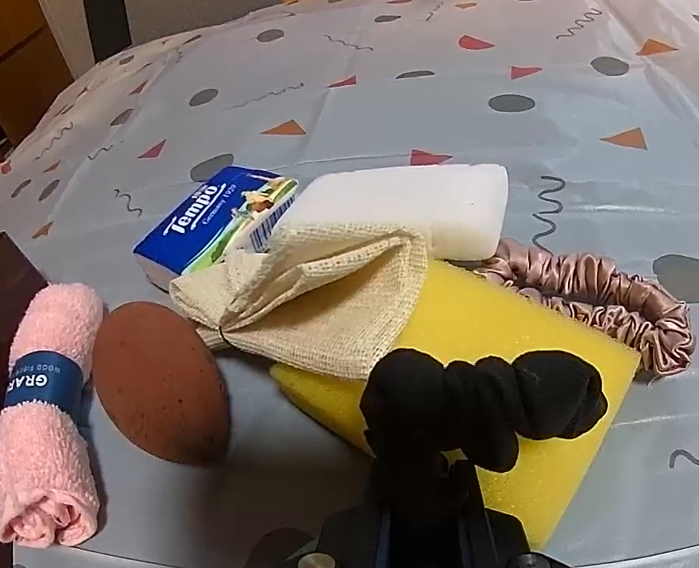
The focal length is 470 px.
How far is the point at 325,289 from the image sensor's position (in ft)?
0.479

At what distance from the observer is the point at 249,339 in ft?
0.500

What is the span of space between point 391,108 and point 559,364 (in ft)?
0.851

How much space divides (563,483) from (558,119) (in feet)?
0.773

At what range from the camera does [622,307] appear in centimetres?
15.1

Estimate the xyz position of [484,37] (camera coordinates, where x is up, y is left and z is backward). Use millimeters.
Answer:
(230, -112, -377)

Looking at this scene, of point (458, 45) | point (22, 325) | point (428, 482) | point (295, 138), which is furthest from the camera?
point (458, 45)

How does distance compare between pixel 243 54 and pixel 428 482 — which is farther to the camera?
pixel 243 54

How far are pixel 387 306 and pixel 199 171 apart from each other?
8.87 inches

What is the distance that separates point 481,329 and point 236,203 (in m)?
0.137

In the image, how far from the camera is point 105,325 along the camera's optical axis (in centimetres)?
16.7

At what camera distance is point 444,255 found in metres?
0.178

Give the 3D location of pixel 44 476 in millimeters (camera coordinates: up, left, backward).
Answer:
(-63, 115, -135)

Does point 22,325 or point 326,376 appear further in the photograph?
point 22,325

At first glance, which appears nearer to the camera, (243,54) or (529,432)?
(529,432)

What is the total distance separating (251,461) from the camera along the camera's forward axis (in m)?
0.160

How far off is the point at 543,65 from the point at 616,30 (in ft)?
0.313

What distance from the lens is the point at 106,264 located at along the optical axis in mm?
265

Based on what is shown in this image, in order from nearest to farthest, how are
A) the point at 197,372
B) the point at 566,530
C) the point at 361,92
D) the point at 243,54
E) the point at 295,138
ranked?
the point at 566,530 < the point at 197,372 < the point at 295,138 < the point at 361,92 < the point at 243,54

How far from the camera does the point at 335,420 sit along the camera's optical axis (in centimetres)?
14.1

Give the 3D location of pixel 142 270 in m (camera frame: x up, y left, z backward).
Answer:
(0.010, 0.118, -0.249)

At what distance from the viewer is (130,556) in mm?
141

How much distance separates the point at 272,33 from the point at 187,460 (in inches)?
19.25
